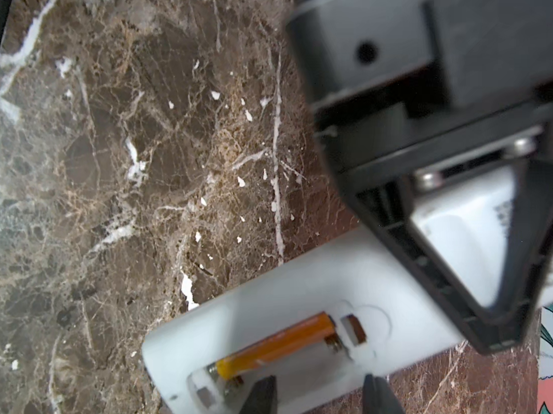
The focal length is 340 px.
What's the z-distance of the remote control at <309, 278> from the camera (centimetres)?
About 10.8cm
Looking from the camera, how much further away is the surface at <183, 127> than the surface at <339, 318> (centimetres)?
About 16.7cm
How far into the scene is the surface at <383, 111>, counting from the camera (centimetres)?
About 6.6cm
Quick one: depth of the surface at <474, 133> (centimetres)?
About 6.5cm
Is the surface at <345, 255> more distant from the camera than 5cm? Write 1 for yes and 0 for no.
1
